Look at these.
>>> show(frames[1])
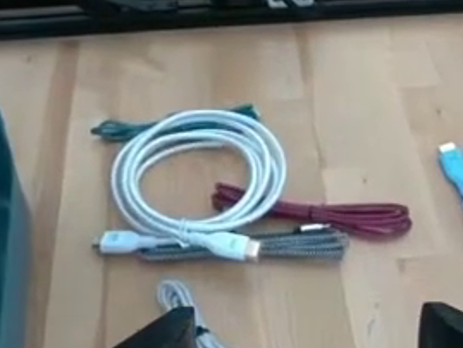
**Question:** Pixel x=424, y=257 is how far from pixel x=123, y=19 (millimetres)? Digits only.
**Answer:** 404

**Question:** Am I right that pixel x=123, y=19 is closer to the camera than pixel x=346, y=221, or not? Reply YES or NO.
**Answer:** NO

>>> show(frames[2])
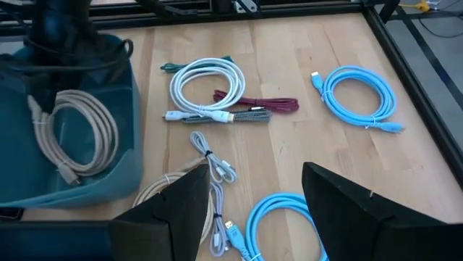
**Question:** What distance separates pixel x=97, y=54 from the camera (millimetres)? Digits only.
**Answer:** 308

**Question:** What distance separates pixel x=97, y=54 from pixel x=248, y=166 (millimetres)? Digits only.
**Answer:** 282

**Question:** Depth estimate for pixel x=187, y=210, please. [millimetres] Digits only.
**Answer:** 71

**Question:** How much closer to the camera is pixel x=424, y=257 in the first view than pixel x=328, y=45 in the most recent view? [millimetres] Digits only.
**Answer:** 104

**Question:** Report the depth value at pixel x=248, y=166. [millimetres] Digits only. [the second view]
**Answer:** 407

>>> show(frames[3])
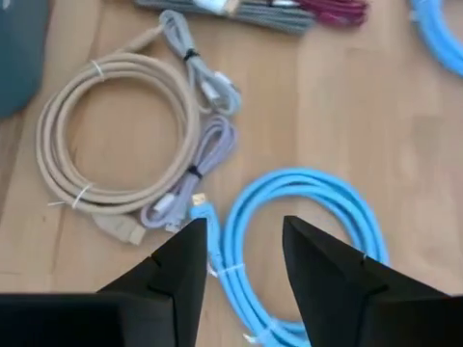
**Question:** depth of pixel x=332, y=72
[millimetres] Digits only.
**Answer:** 302

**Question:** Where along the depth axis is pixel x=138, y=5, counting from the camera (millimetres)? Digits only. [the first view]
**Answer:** 625

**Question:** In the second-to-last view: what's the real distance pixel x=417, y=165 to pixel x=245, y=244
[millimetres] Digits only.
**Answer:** 330

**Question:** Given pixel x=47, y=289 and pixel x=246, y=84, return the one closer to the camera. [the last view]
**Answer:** pixel x=47, y=289

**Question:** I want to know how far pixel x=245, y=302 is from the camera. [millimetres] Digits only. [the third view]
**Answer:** 219

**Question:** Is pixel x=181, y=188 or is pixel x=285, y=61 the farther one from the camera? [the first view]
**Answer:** pixel x=285, y=61

